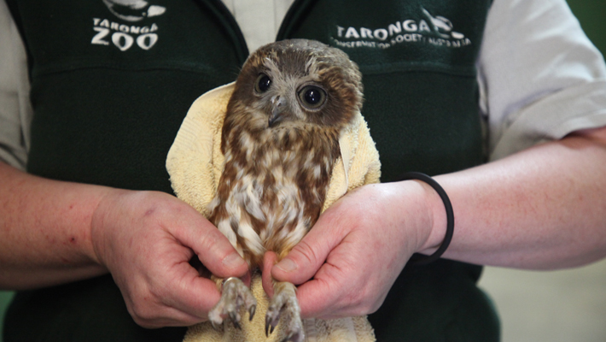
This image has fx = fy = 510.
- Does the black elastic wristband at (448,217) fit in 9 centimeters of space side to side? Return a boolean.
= True
